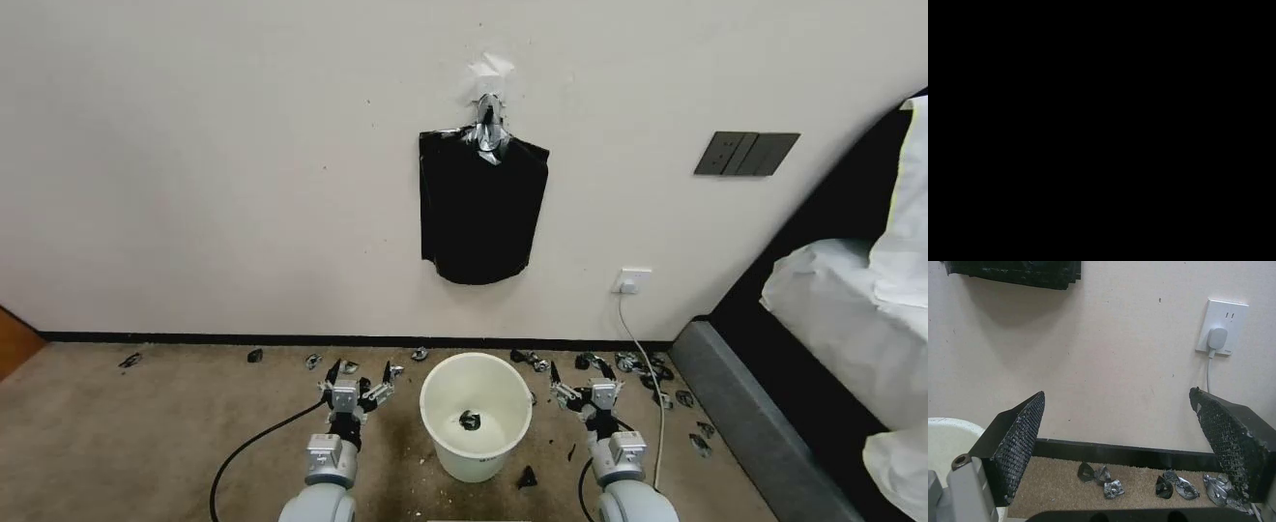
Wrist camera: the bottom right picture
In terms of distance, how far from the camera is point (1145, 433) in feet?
1.728

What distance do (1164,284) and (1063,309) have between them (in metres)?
0.231

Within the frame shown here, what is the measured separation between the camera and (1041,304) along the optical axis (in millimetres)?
398

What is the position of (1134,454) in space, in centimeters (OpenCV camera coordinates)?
(10.0, 14.9, 54.5)

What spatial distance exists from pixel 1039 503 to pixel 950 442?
274 millimetres

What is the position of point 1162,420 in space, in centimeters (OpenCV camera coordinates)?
(17.5, 6.3, 51.0)

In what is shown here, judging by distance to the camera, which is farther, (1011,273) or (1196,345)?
(1196,345)

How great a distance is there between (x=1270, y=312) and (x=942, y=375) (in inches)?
33.03

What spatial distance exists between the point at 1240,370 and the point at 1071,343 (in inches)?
17.36

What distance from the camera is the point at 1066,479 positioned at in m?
0.517

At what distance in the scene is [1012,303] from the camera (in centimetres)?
39.9

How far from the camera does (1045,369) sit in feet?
1.499

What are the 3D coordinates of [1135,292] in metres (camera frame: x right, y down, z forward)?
(0.073, -0.165, 0.391)

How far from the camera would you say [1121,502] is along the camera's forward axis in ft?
1.561

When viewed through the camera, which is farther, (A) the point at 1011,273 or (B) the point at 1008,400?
(B) the point at 1008,400

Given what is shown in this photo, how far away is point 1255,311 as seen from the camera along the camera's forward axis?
404 mm

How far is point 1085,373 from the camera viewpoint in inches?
18.08

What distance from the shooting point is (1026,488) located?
486 millimetres

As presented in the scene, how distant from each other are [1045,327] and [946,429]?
24.7 cm

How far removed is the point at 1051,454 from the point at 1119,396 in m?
0.262
